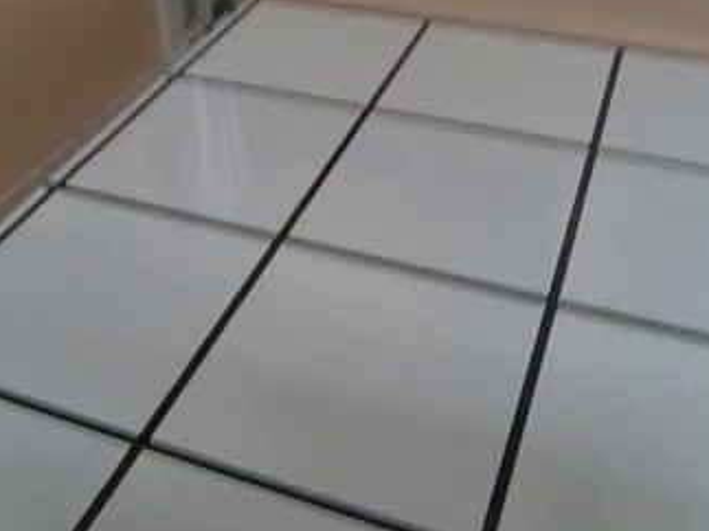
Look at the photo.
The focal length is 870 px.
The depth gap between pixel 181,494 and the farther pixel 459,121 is 15.0 cm.
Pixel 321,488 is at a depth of 23.8 cm.
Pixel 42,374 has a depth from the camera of 27.0 cm.
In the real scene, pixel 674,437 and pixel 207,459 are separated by 13.2 cm, point to point.
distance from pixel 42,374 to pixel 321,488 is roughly 9.8 cm
